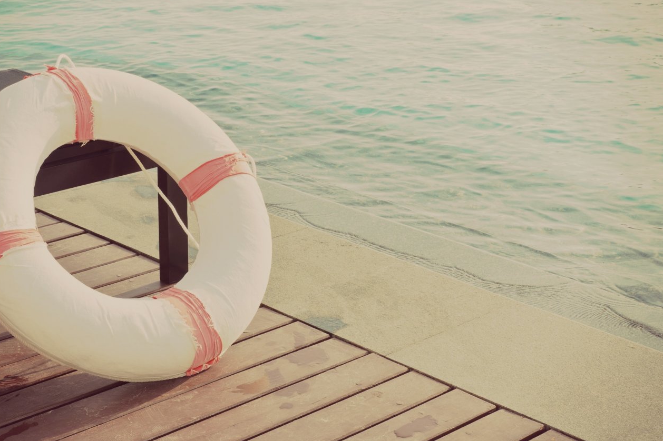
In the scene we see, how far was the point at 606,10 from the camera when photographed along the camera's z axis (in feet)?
24.6

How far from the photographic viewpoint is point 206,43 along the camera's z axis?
6.50 meters

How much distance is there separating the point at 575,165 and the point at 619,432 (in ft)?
9.16

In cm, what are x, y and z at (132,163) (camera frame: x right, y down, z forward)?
(-47, -13, 200)

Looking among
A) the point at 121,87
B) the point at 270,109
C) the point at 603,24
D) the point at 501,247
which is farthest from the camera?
the point at 603,24

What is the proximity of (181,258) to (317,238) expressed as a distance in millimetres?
527

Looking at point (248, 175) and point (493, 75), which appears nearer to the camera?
point (248, 175)

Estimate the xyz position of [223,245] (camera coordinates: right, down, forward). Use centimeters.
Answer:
(-23, 5, 185)

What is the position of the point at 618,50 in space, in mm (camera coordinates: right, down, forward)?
(2132, -1263, 6411)

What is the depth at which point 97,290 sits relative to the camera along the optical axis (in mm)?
2102

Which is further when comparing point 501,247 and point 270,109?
point 270,109

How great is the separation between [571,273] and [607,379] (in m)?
1.37

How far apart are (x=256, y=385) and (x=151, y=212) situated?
107cm

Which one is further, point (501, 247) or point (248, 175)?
point (501, 247)

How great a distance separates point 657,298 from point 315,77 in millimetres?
3153

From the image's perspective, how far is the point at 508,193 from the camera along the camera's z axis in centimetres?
395

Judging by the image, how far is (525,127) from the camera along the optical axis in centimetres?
486

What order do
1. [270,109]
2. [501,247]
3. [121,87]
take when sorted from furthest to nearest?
[270,109] > [501,247] > [121,87]

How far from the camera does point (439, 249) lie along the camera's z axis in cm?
266

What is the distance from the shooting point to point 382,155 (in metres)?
4.37

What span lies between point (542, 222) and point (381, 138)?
1217 millimetres

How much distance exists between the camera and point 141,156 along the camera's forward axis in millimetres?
2064

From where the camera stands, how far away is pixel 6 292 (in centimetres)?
156
